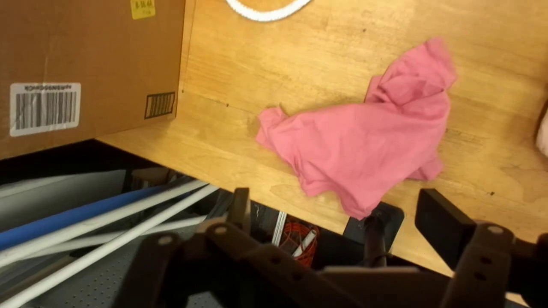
**Question:** The pink cloth at x=359, y=145 is less than 200 millimeters from camera, true? Return a boolean.
**Answer:** False

**Question:** In this picture, how far from the camera is the surface at x=241, y=289? (in mm) A rough figure will do. Use a full sentence.
**Answer:** In camera coordinates, the surface at x=241, y=289 has a depth of 97 millimeters.

**Question:** From where the camera stands, is the surface at x=212, y=159 or the surface at x=144, y=224 closer? Use a full sentence.
**Answer:** Comparing the surface at x=212, y=159 and the surface at x=144, y=224, the smaller distance from the camera belongs to the surface at x=212, y=159.

**Question:** Quick one: the surface at x=11, y=235 nearer the lens than the surface at x=395, y=102? Return a boolean.
**Answer:** False

**Question:** What distance separates the surface at x=240, y=213 from the camera? (in mm) A rough figure will do. Use a full sentence.
**Answer:** The distance from the camera to the surface at x=240, y=213 is 130 millimeters.

**Question:** Find the depth of the surface at x=293, y=176. (in mm) A rough figure will do. Use a full sentence.
**Answer:** In camera coordinates, the surface at x=293, y=176 has a depth of 532 millimeters.

**Question:** Between the surface at x=144, y=224 and the pink cloth at x=359, y=145, what's the distance? (in mm) A rough figure will do. Use a full sentence.
**Answer:** The distance from the surface at x=144, y=224 to the pink cloth at x=359, y=145 is 862 millimeters.

